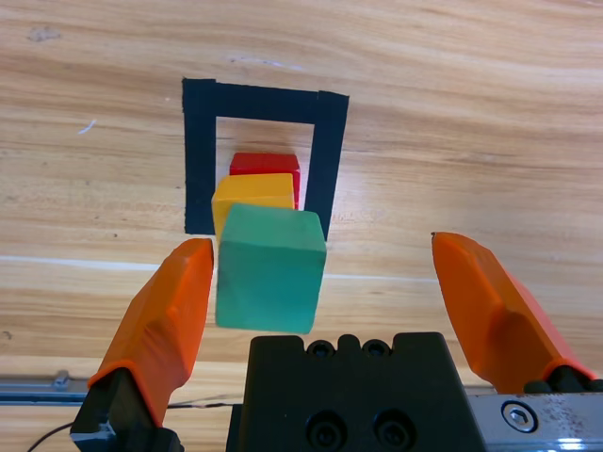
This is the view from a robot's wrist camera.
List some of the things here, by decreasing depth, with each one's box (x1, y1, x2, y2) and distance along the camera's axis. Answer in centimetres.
- red cube: [230, 153, 301, 209]; 21.9 cm
- yellow cube: [212, 173, 294, 243]; 18.1 cm
- green cube: [216, 204, 326, 333]; 13.9 cm

